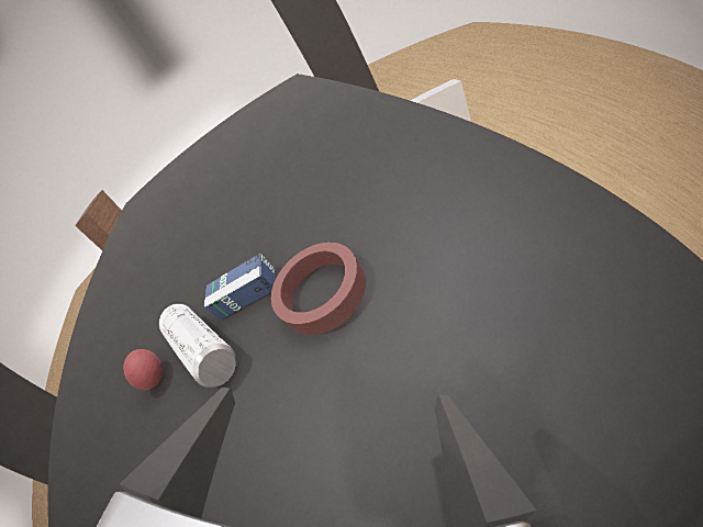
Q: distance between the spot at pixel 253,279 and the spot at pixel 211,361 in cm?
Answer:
10.7
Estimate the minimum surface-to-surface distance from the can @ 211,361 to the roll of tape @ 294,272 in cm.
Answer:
6.2
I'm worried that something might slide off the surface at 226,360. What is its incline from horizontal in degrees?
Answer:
90
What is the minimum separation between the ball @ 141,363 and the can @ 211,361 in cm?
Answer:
3.1
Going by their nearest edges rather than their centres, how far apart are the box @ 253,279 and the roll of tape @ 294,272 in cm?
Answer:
1.8
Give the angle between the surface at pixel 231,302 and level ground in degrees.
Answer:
90
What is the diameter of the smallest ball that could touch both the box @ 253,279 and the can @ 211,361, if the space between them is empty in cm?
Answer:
1.5
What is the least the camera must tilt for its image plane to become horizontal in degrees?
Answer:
46
